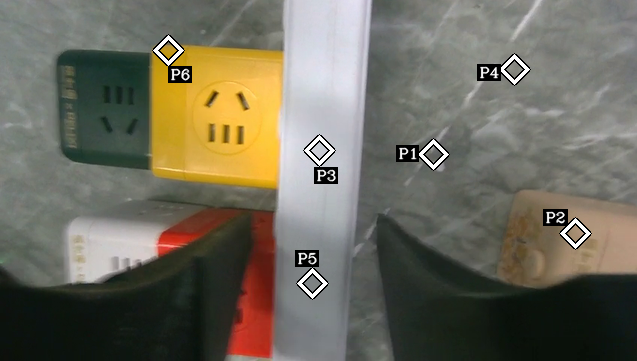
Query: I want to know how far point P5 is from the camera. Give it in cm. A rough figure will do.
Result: 12 centimeters.
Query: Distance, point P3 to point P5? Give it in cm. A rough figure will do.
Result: 5 centimeters.
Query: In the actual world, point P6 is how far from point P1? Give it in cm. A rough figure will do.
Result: 14 centimeters.
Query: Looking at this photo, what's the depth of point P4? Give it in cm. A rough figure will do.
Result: 17 centimeters.
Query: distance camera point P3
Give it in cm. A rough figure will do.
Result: 12 centimeters.
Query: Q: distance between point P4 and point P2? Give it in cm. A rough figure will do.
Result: 9 centimeters.
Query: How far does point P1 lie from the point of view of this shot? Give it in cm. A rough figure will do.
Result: 19 centimeters.
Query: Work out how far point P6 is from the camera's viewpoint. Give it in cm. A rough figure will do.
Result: 14 centimeters.
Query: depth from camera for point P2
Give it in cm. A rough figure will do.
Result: 13 centimeters.
